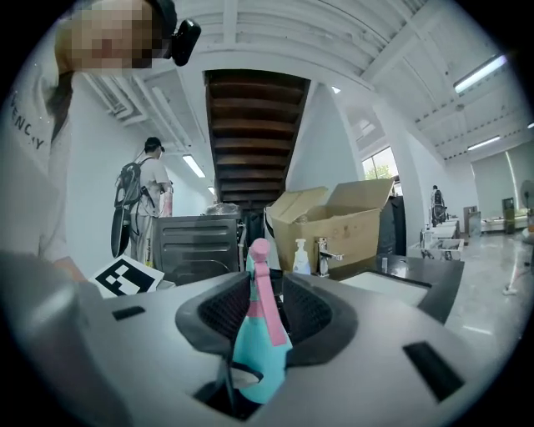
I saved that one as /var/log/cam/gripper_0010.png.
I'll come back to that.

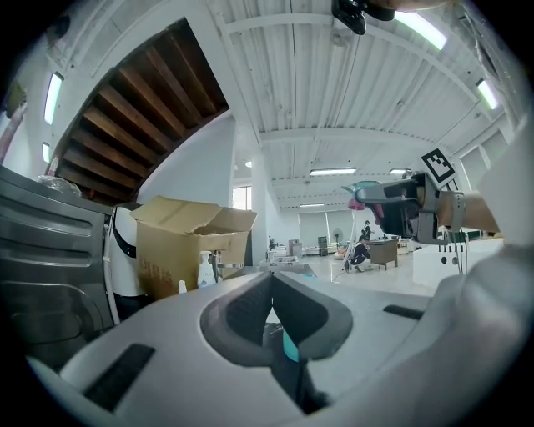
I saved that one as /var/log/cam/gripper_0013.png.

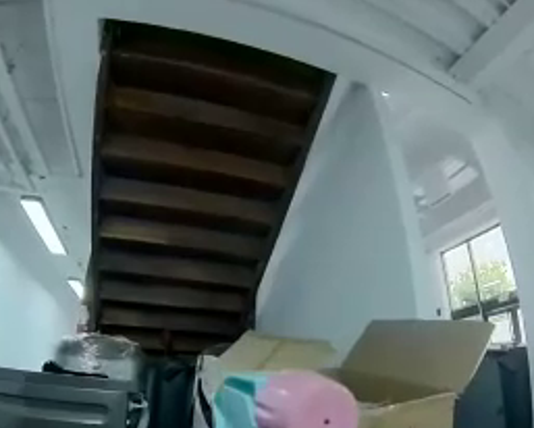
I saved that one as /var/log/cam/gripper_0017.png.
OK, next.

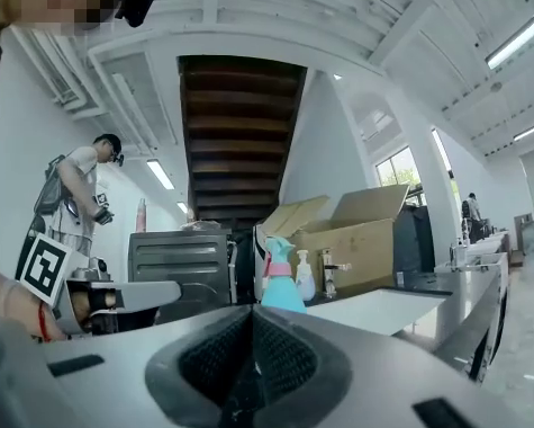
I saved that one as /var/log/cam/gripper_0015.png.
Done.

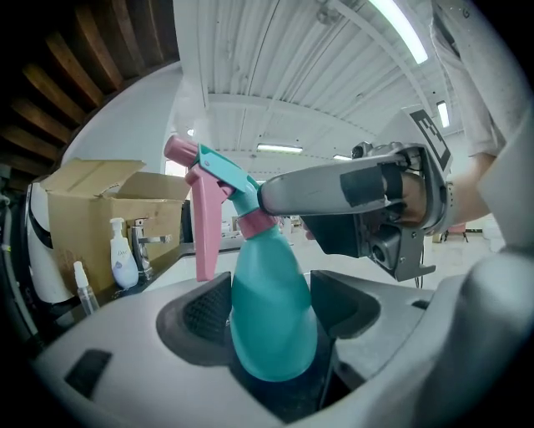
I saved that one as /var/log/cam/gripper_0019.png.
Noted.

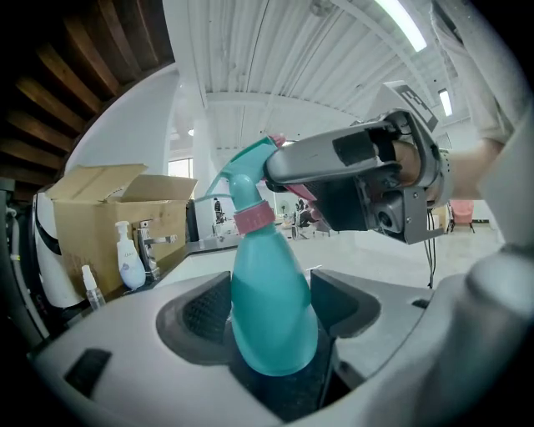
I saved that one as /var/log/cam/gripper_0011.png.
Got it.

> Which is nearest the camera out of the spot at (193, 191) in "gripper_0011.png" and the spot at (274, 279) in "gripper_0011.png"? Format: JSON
{"answer": "spot at (274, 279) in \"gripper_0011.png\""}
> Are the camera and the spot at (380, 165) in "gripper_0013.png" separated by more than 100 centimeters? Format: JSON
{"answer": true}
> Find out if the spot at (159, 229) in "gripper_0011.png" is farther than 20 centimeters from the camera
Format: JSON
{"answer": true}
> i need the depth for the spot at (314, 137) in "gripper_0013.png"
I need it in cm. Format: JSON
{"answer_cm": 187.5}
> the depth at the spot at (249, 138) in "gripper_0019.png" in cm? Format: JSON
{"answer_cm": 272.9}
